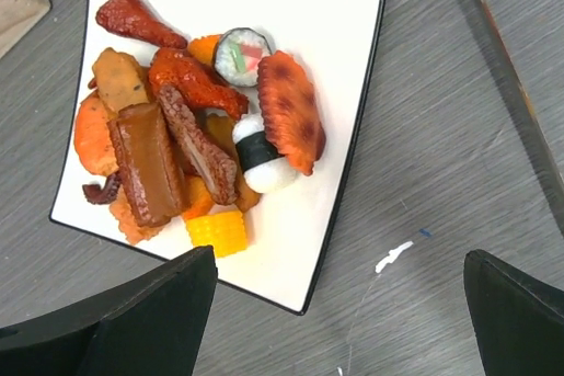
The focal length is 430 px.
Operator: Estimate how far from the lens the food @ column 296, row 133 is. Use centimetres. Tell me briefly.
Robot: The depth of the food @ column 296, row 133 is 24.6 centimetres.
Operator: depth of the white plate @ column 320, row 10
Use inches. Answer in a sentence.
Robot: The camera sees the white plate @ column 320, row 10 at a depth of 10.3 inches.
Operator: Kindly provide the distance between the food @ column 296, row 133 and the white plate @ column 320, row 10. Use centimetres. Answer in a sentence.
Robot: Measured point to point, the food @ column 296, row 133 and the white plate @ column 320, row 10 are 8.0 centimetres apart.
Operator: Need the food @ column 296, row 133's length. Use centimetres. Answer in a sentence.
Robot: The overall length of the food @ column 296, row 133 works out to 7.5 centimetres.
